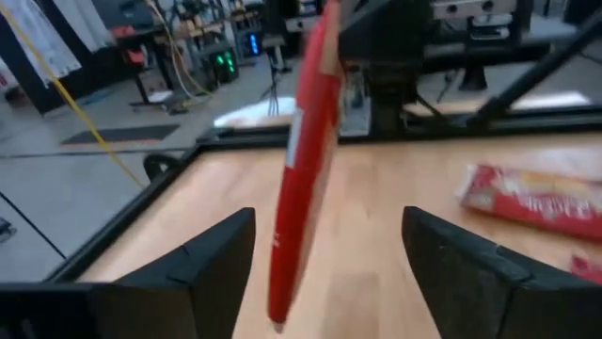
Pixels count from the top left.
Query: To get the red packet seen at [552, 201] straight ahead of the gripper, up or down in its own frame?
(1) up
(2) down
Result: (2)
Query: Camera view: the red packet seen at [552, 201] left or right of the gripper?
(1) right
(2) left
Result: (1)
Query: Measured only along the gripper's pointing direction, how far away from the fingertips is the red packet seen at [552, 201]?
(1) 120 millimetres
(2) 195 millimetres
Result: (2)
